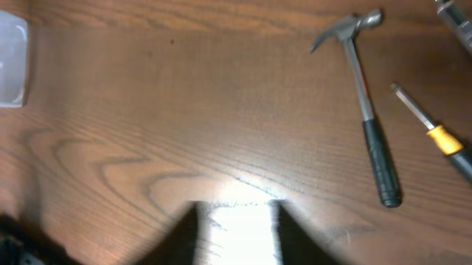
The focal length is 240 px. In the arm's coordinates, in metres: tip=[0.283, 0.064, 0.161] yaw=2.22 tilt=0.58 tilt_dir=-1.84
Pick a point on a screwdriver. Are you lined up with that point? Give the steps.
Screwdriver: at (458, 153)
Spot straight below the gripper: (294, 168)
Offset right in the image ~ 0.133 m
Offset up in the image ~ 0.021 m
Image right, in the arm's axes = (cos(yaw), sin(yaw)) = (cos(2.22), sin(2.22)) = (-0.605, 0.797)
Image up, in the arm's axes = (-sin(yaw), cos(yaw)) = (-0.797, -0.605)
Move = offset right * image right + offset up * image up = 0.133 * (-0.605, 0.797) + 0.021 * (-0.797, -0.605) = (-0.097, 0.093) m
Goal = tip + move = (0.283, 0.064) + (-0.097, 0.093) = (0.186, 0.157) m
Length of the move = sqrt((-0.097)**2 + 0.093**2) = 0.134 m
Lined up (within 0.02 m)? 0.134 >= 0.02, so no
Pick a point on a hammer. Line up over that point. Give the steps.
Hammer: at (344, 29)
Spot straight below the gripper: (294, 168)
Offset right in the image ~ 0.050 m
Offset up in the image ~ 0.137 m
Image right, in the arm's axes = (cos(yaw), sin(yaw)) = (cos(2.22), sin(2.22)) = (-0.605, 0.797)
Image up, in the arm's axes = (-sin(yaw), cos(yaw)) = (-0.797, -0.605)
Move = offset right * image right + offset up * image up = 0.050 * (-0.605, 0.797) + 0.137 * (-0.797, -0.605) = (-0.139, -0.043) m
Goal = tip + move = (0.283, 0.064) + (-0.139, -0.043) = (0.144, 0.021) m
Length of the move = sqrt((-0.139)**2 + (-0.043)**2) = 0.145 m
Lined up already (within 0.02 m)? 0.145 >= 0.02, so no
